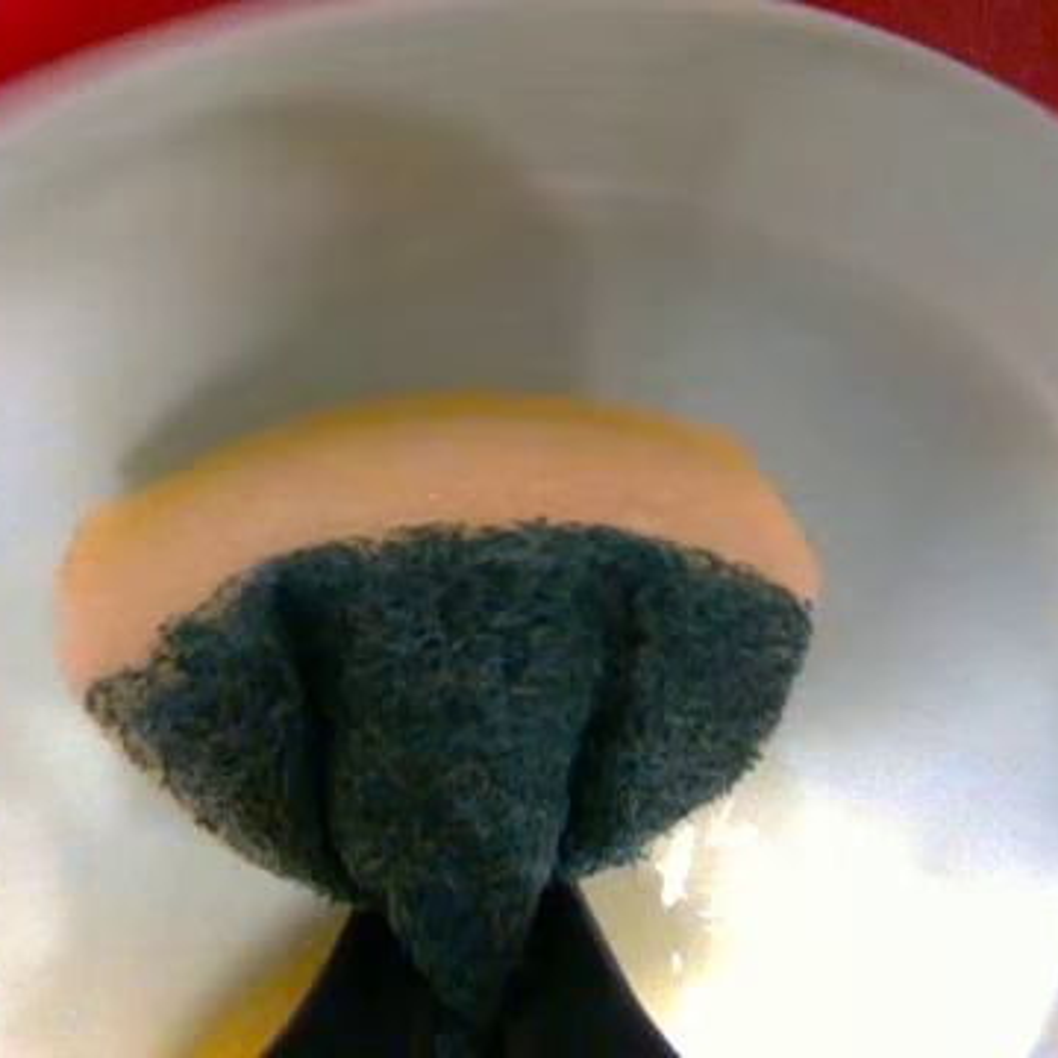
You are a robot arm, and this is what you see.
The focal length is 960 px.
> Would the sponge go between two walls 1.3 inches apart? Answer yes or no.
No
